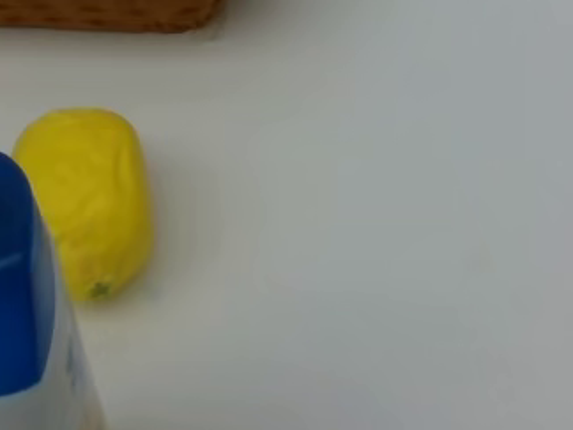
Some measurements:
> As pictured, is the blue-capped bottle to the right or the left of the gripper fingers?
left
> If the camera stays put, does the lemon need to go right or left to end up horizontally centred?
right
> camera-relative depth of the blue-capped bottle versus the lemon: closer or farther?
closer
